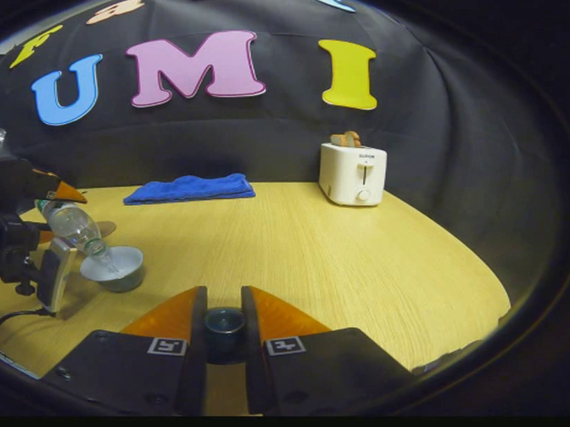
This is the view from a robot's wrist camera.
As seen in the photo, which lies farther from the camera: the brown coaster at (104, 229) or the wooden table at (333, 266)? Between the brown coaster at (104, 229) and the wooden table at (333, 266), the more distant from the lens is the brown coaster.
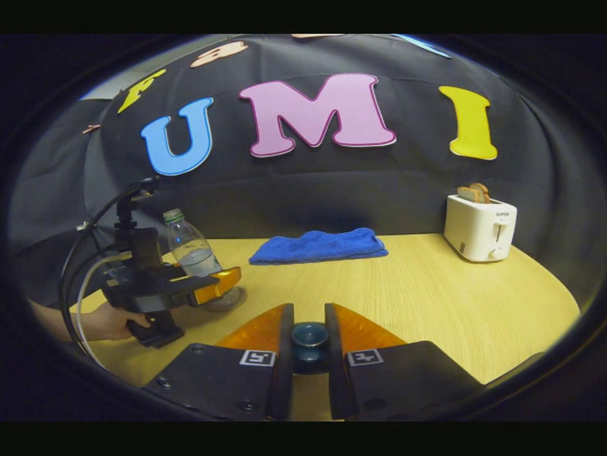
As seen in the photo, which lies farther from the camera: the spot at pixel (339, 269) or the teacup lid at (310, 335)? Between the spot at pixel (339, 269) and the teacup lid at (310, 335), the more distant from the lens is the spot at pixel (339, 269).
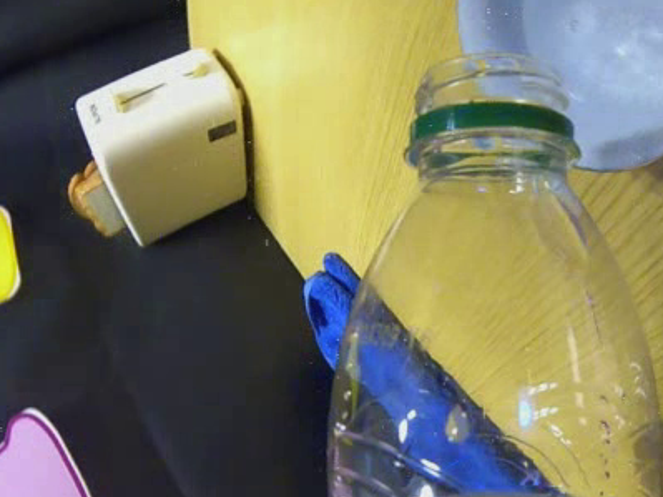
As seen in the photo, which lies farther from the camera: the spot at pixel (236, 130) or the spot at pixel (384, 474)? Between the spot at pixel (236, 130) and the spot at pixel (384, 474), the more distant from the lens is the spot at pixel (236, 130).
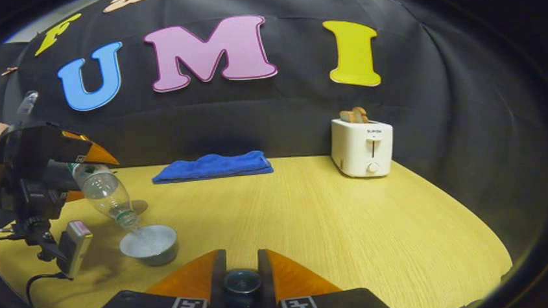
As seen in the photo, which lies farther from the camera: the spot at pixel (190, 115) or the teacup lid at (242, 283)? Between the spot at pixel (190, 115) and the teacup lid at (242, 283), the more distant from the lens is the spot at pixel (190, 115).
